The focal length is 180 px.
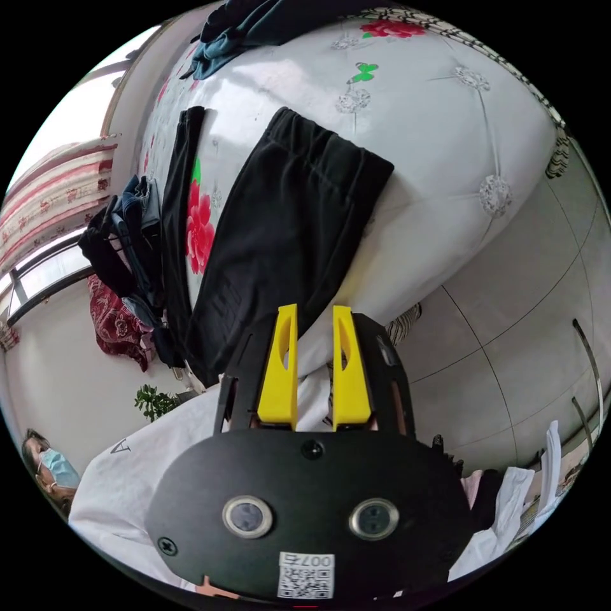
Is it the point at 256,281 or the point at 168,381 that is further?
the point at 168,381

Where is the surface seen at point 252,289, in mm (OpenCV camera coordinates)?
(-70, -30, 225)

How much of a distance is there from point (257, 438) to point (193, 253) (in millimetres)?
385

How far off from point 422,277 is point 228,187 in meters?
0.249

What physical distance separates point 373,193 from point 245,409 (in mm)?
140

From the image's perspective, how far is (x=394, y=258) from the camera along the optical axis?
120 millimetres

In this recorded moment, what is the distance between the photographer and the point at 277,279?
188 mm

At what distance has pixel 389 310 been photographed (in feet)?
0.484

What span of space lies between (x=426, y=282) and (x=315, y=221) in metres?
0.102

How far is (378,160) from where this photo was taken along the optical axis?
0.083m

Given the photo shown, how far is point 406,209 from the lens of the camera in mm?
100

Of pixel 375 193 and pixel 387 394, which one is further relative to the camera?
pixel 375 193

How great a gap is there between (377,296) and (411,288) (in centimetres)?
2.9

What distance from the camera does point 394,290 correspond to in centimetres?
13.3

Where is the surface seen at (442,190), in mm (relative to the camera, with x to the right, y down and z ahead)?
(89, -79, 80)

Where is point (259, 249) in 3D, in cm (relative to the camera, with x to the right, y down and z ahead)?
(-5.2, -6.9, 18.7)

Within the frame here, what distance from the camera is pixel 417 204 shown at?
0.094 meters

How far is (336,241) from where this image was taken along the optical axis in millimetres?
133

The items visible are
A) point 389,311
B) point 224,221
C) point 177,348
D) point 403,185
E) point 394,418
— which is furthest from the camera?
point 177,348

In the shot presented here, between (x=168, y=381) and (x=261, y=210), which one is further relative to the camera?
(x=168, y=381)

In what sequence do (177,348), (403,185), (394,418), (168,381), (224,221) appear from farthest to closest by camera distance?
(168,381) > (177,348) > (224,221) > (403,185) > (394,418)

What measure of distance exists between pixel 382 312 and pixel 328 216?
0.093m

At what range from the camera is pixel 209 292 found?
0.311 metres
